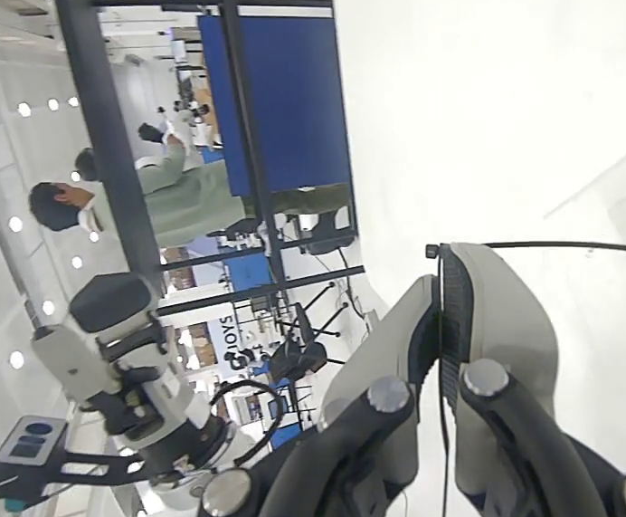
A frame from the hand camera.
(1) Okay, the spot at pixel [244, 167] versus the spot at pixel [561, 62]: which one's closer to the camera?
Solution: The spot at pixel [561, 62]
(2) Which one is farther, camera-wise: the spot at pixel [471, 444] or the spot at pixel [37, 15]?
Solution: The spot at pixel [37, 15]
(3) How far does the camera sit from the spot at pixel [399, 242]? Report lengths in inches.
Solution: About 19.4in
(4) Which sits in front relative to the camera, the spot at pixel [579, 377] or the spot at pixel [223, 81]?
Solution: The spot at pixel [579, 377]
